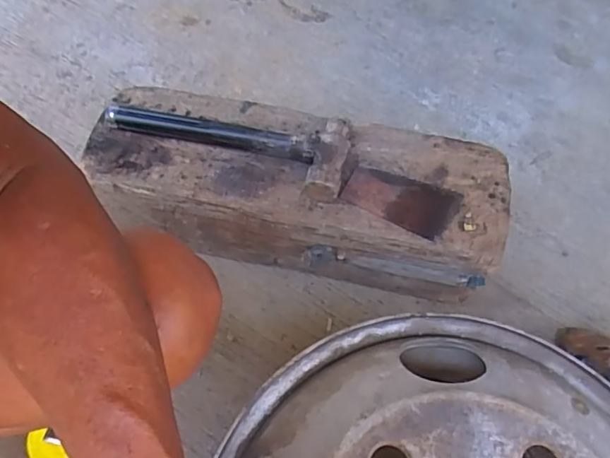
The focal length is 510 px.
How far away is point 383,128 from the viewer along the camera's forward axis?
2.049ft

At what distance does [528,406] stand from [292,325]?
307mm

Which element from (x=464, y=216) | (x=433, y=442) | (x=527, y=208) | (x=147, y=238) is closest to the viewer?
(x=147, y=238)

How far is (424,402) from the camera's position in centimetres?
41.9

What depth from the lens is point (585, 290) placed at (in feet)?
2.312

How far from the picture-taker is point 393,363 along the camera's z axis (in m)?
0.449

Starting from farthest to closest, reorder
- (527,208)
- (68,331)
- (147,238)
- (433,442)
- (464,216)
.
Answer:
1. (527,208)
2. (464,216)
3. (433,442)
4. (147,238)
5. (68,331)

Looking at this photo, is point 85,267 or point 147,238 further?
point 147,238

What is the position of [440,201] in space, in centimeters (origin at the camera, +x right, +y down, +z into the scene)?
(15.3, -3.1, 57.4)

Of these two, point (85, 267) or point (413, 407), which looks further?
point (413, 407)

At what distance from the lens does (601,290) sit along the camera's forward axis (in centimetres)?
70.7

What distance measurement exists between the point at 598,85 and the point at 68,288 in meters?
0.967

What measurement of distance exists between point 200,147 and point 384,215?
0.729 ft

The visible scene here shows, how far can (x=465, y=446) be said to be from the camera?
40.6 cm

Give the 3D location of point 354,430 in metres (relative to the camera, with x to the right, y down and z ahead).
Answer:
(0.040, 0.161, 0.406)

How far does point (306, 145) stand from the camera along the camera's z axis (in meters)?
0.566

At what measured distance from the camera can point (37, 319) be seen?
0.239 m

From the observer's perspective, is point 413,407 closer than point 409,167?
Yes

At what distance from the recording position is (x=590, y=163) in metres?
0.833

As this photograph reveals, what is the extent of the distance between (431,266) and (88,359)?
440 millimetres

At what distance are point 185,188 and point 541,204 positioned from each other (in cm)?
54.0

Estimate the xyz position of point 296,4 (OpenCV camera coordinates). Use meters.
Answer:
(-0.016, -0.407, 0.924)

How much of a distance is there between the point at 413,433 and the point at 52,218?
0.311 m
